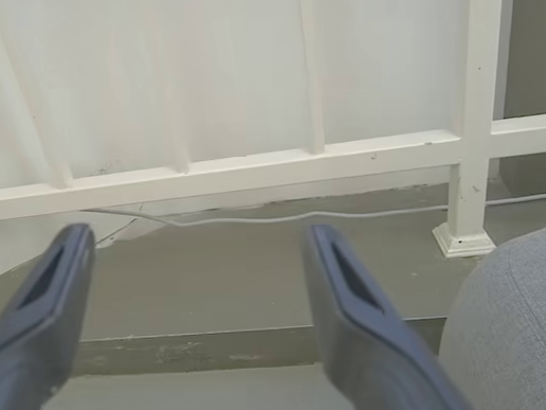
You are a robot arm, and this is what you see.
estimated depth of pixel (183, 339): 0.710 meters
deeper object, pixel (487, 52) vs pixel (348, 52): Pixel (348, 52)
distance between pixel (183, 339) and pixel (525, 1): 0.706 meters
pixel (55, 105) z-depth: 0.905 meters
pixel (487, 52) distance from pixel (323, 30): 0.297 meters
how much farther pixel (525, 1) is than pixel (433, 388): 0.759 meters
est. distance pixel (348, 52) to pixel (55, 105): 0.528 meters
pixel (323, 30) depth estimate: 0.881 meters
